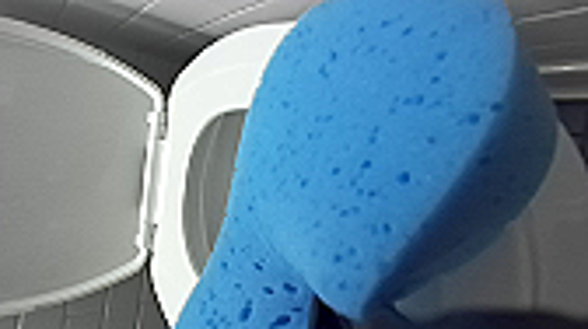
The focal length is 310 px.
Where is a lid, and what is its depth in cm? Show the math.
Location: (78, 103)
Edges: (80, 47), (80, 292)
Span in pixels = 292 - 47 = 245 px
True span ~ 33.8 cm
Distance = focal length * true span / span in pixels = 310 * 33.8 / 245 = 42.8 cm
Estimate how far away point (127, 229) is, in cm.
45.8
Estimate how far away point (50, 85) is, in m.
0.401
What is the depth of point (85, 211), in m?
0.431
